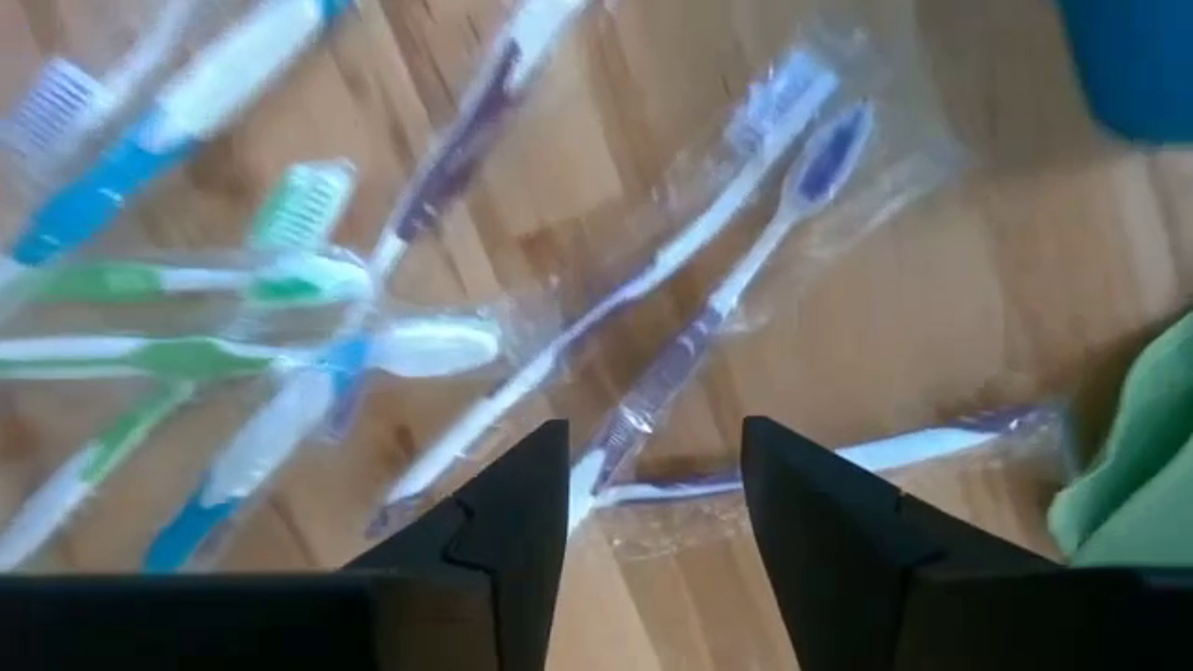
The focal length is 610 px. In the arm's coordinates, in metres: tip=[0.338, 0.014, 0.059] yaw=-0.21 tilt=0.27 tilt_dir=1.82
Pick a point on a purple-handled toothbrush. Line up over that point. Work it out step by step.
Purple-handled toothbrush: at (694, 351)
Going straight down, the gripper lands at: (673, 378)
Gap right in the picture ≈ 0.005 m
Gap up in the picture ≈ 0.008 m
Picture right, in the arm's axes = (cos(yaw), sin(yaw)) = (cos(-0.21), sin(-0.21)) = (0.978, -0.208)
Picture up, in the arm's axes = (-sin(yaw), cos(yaw)) = (0.208, 0.978)
Move = gap right · picture right + gap up · picture up = 0.005 · (0.978, -0.208) + 0.008 · (0.208, 0.978) = (0.007, 0.007) m
New position = tip + move = (0.338, 0.014) + (0.007, 0.007) = (0.345, 0.021) m
Distance to move = √(0.007² + 0.007²) = 0.010 m
Lined up before moving (within 0.02 m)? 0.010 < 0.02, so yes
